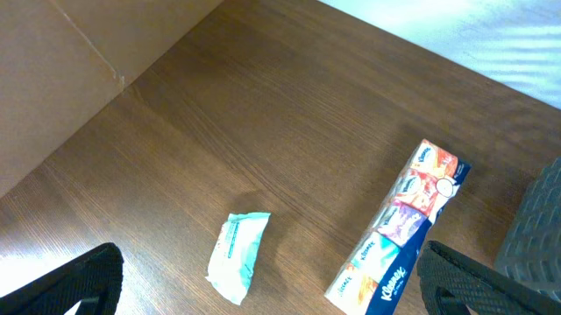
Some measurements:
1. What width must the gripper clear to close on the small white-and-teal wipes pack at (237,248)?
About 5.9 cm.
2. how long is the small white-and-teal wipes pack at (237,248) actually, not in the image
About 11.2 cm.
3. Could you tell me how far apart the small white-and-teal wipes pack at (237,248) and the long Kleenex tissue pack at (365,290) really are?
~17.3 cm
